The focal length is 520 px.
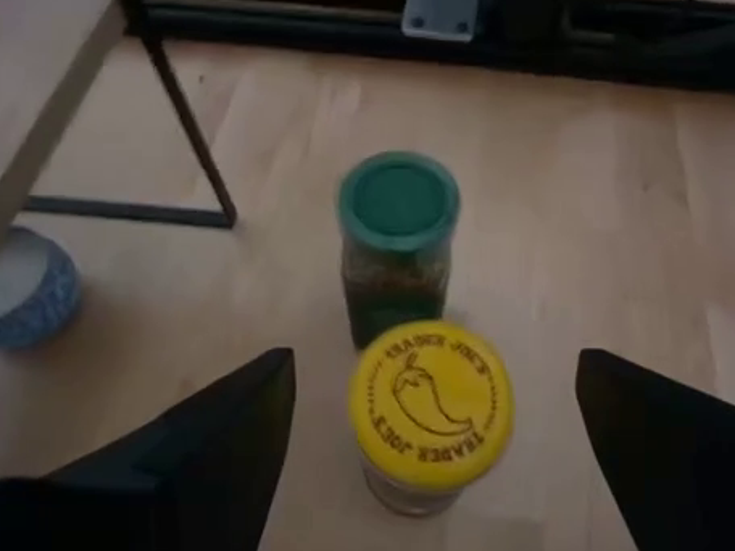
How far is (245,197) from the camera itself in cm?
31.4

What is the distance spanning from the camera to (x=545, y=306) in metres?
0.27

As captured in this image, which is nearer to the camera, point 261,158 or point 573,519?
point 573,519

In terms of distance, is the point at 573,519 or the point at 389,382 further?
the point at 573,519

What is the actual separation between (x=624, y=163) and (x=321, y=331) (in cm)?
20.9

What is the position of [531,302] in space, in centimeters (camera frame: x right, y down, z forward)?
(8.6, 1.4, 27.1)

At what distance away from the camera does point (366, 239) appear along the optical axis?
17.0 cm

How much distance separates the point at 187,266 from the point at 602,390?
0.25 metres

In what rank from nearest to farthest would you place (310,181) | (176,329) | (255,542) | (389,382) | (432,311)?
(255,542), (389,382), (432,311), (176,329), (310,181)

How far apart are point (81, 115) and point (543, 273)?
0.31 metres

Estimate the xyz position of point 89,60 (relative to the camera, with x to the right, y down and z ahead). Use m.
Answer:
(-0.091, -0.071, 0.175)

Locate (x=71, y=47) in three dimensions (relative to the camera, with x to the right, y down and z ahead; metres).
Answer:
(-0.092, -0.071, 0.166)

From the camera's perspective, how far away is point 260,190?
1.035ft

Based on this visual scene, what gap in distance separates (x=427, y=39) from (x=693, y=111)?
180 millimetres

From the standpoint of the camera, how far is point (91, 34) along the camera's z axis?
0.564ft

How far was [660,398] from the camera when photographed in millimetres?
78

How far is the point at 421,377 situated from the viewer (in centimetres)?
14.2

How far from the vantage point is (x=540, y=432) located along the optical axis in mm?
239

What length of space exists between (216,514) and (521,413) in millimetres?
200

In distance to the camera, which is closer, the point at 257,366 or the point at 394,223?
the point at 257,366

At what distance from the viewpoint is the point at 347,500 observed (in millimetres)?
231

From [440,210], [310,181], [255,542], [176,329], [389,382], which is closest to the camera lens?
[255,542]

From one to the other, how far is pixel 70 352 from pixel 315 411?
13.2 cm
